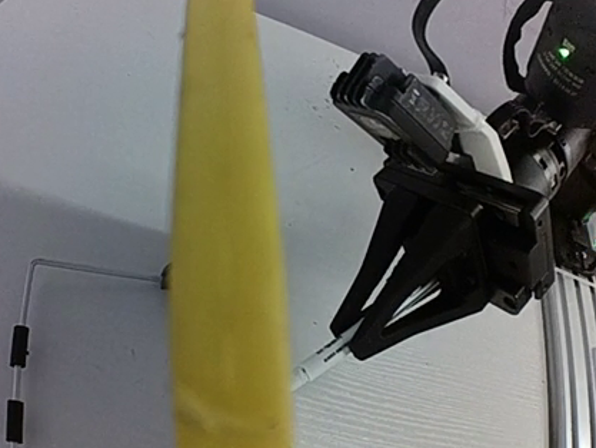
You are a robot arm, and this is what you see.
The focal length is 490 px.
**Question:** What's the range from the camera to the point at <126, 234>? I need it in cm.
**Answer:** 36.5

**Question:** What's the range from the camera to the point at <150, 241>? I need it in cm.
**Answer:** 37.0

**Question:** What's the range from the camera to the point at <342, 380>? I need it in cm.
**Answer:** 35.8

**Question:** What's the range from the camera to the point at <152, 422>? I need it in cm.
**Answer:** 29.2

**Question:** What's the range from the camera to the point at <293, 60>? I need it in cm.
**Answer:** 57.7

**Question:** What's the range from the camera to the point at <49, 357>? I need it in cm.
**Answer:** 29.1

